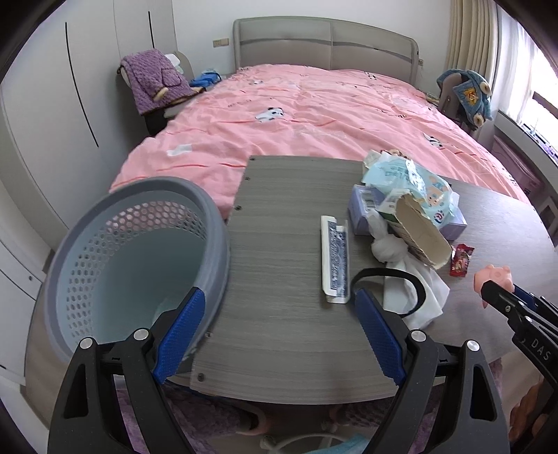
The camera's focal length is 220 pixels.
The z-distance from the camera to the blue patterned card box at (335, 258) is 18.2 cm.
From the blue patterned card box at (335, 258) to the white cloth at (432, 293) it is 10.1 cm.
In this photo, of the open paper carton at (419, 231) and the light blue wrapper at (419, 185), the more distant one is the light blue wrapper.
